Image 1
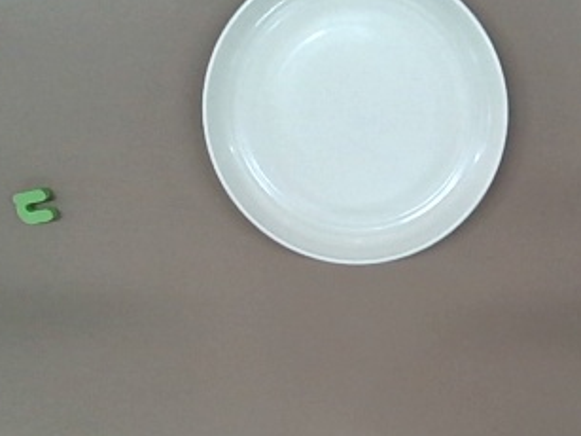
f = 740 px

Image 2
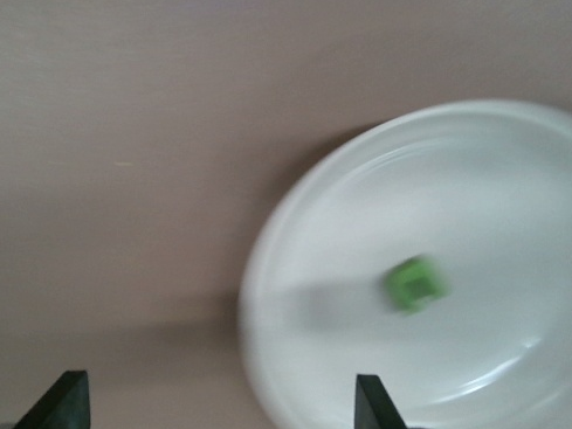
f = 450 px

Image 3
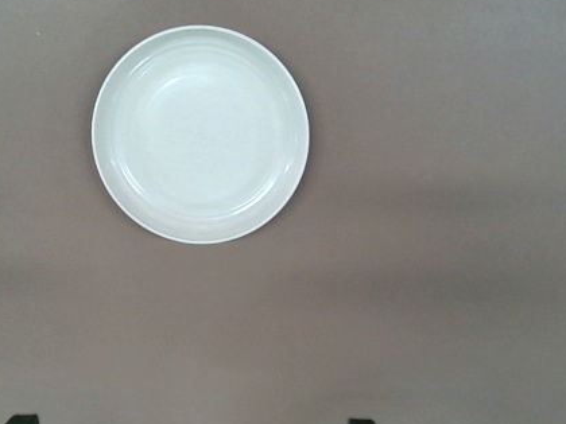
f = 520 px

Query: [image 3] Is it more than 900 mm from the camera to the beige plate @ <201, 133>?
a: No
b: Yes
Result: a
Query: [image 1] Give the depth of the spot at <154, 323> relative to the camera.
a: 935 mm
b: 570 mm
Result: b
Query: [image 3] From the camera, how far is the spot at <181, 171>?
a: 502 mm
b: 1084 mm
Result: a
